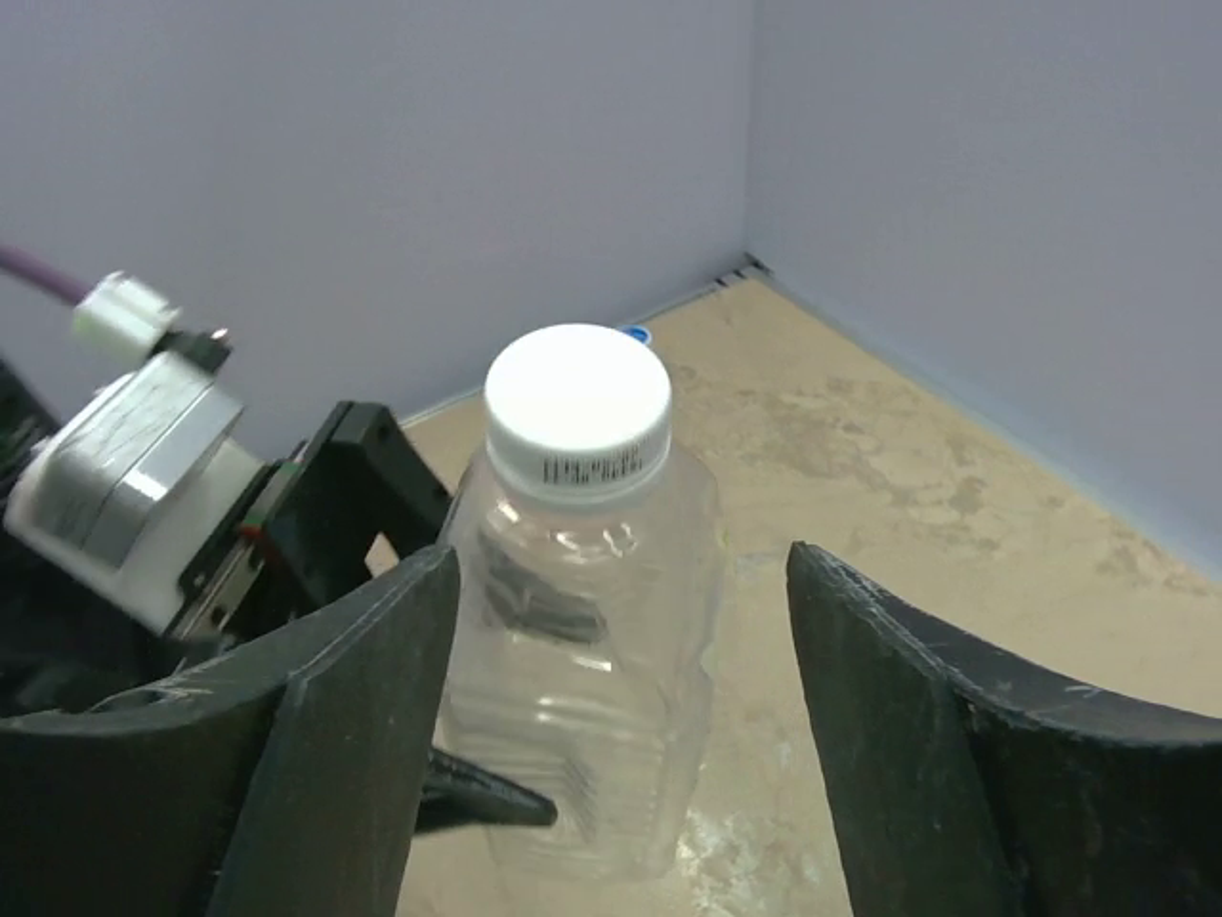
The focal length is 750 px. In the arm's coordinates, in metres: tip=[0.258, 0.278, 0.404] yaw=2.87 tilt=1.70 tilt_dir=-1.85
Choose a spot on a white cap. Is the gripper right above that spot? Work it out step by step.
White cap: pixel (575, 392)
Where the gripper would land: (649, 751)
Gap right in the image: about -0.006 m
Gap up in the image: about 0.026 m
Image right, in the arm's axes = (cos(yaw), sin(yaw)) = (cos(2.87), sin(2.87)) = (-0.963, 0.268)
Image up, in the arm's axes = (-sin(yaw), cos(yaw)) = (-0.268, -0.963)
Move = gap right * image right + gap up * image up = -0.006 * (-0.963, 0.268) + 0.026 * (-0.268, -0.963) = (-0.001, -0.027) m
Target = tip + move = (0.258, 0.278) + (-0.001, -0.027) = (0.257, 0.251) m
Distance to move = sqrt((-0.001)^2 + (-0.027)^2) = 0.027 m
Lined up (within 0.02 m)? 0.027 >= 0.02, so no
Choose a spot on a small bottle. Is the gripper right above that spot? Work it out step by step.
Small bottle: pixel (583, 530)
Where the gripper would land: (649, 751)
Gap right in the image: about -0.008 m
Gap up in the image: about 0.011 m
Image right, in the arm's axes = (cos(yaw), sin(yaw)) = (cos(2.87), sin(2.87)) = (-0.963, 0.268)
Image up, in the arm's axes = (-sin(yaw), cos(yaw)) = (-0.268, -0.963)
Move = gap right * image right + gap up * image up = -0.008 * (-0.963, 0.268) + 0.011 * (-0.268, -0.963) = (0.005, -0.013) m
Target = tip + move = (0.258, 0.278) + (0.005, -0.013) = (0.263, 0.265) m
Distance to move = sqrt(0.005^2 + (-0.013)^2) = 0.014 m
Lined up (within 0.02 m)? 0.014 < 0.02, so yes
